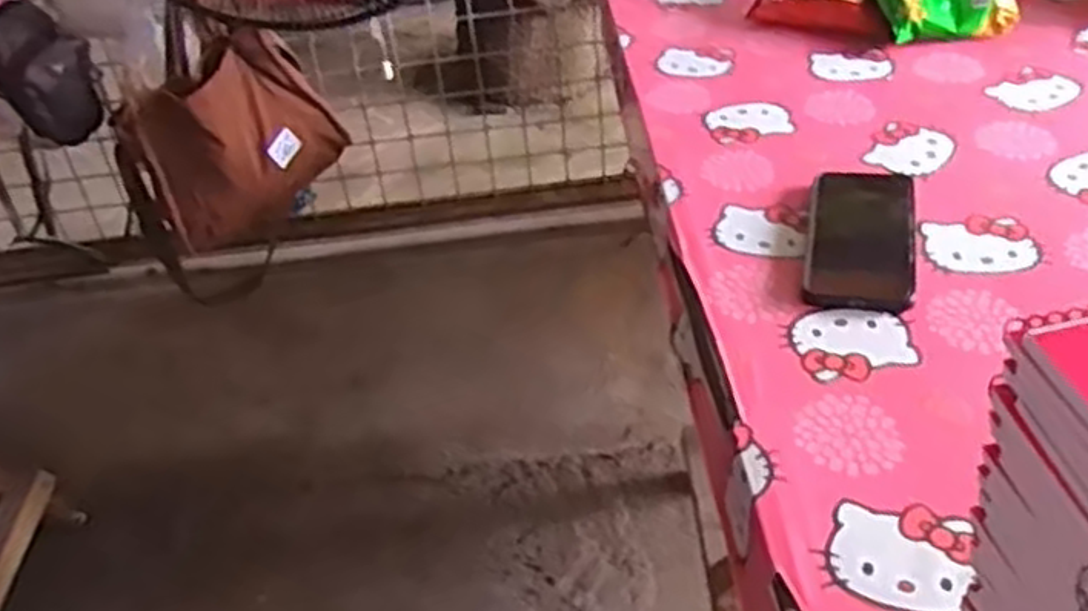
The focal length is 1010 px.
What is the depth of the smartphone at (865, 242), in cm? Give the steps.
Edge pixels: (861, 173), (861, 309)
Physical size across the line of sight ≈ 10.3 cm
Size in the image = 309 − 173 = 136 px
Distance from the camera = focal length × physical size ÷ size in the image = 1010 × 10.3 ÷ 136 = 76.5 cm
